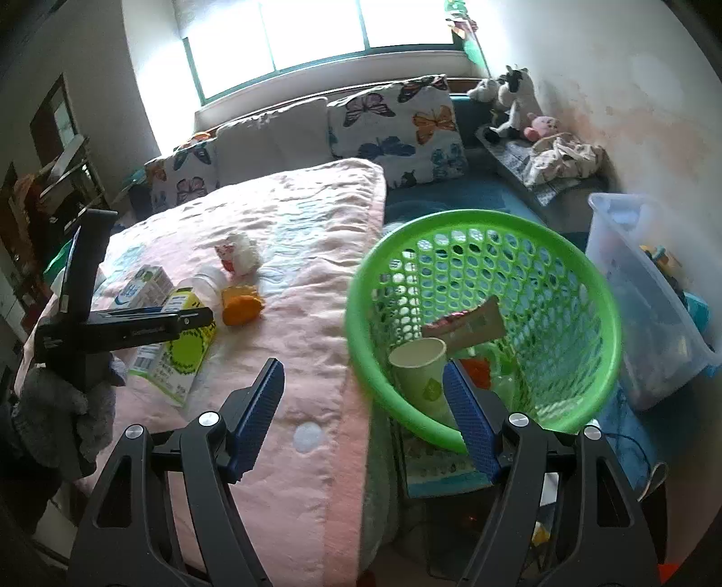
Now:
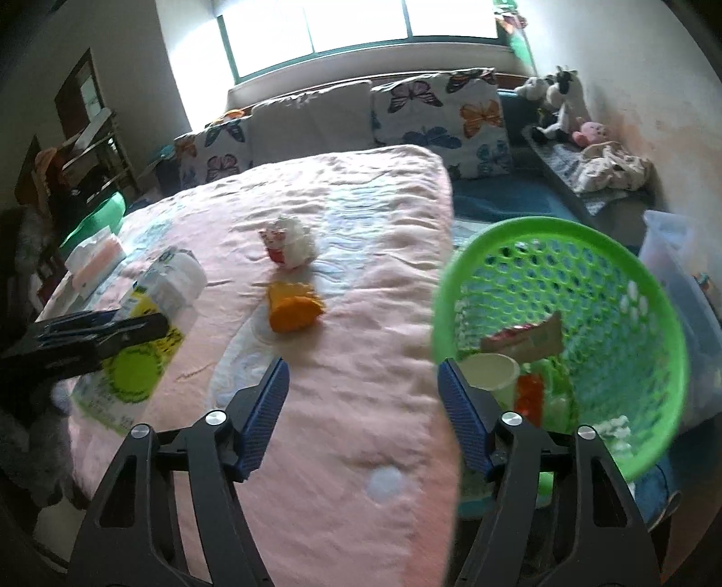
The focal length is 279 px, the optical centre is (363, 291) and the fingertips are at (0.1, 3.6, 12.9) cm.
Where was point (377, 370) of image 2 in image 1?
[302, 347]
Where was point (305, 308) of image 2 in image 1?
[248, 304]
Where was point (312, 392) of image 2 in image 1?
[253, 369]
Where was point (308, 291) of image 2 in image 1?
[252, 291]
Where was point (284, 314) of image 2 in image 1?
[232, 311]
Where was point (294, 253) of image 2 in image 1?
[241, 262]
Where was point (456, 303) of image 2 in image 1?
[373, 292]
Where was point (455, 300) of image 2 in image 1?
[371, 289]
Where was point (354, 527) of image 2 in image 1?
[283, 474]
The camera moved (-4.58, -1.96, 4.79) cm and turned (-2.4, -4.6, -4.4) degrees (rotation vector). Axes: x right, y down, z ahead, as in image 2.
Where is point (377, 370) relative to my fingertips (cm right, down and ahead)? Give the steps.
In image 1: (302, 347)
Lens distortion: small
Corrected for the turn = (302, 347) rotated by (2.4, 4.6, 4.4) degrees = (322, 330)
Disparity in x = 322 - 377 = -55 px
Pixels from centre = 322 - 363 = -41 px
Depth = (focal length · move right - pixels from centre · move ahead) / disparity = (279 · (-4.58) - (-41) · 4.79) / (-55) = (-1277.82 - (-196.39)) / (-55) = -1081.43 / (-55) = 19.7 cm
Right of the camera ≈ 1.1 cm
Down from the camera ≈ 5.7 cm
Offset = (right, down, depth) - fingertips = (1.1, 5.7, 19.7) - (0.1, 3.6, 12.9) = (1.0, 2.1, 6.8) cm
If I closed now, would that point be between the fingertips? no
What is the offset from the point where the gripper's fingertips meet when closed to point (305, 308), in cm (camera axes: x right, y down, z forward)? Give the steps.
In image 1: (248, 304)
Lens distortion: too large to triangulate
Depth by eye ≈ 21.8 cm
Right of the camera = (x - centre x) · depth / focal length = (305 - 363) · 21.8 / 279 = -4.5 cm
Down from the camera = (y - centre y) · depth / focal length = (308 - 291) · 21.8 / 279 = 1.3 cm
Offset = (right, down, depth) - fingertips = (-4.5, 1.3, 21.8) - (0.1, 3.6, 12.9) = (-4.6, -2.3, 8.9) cm
If I closed now, would that point be between the fingertips? no
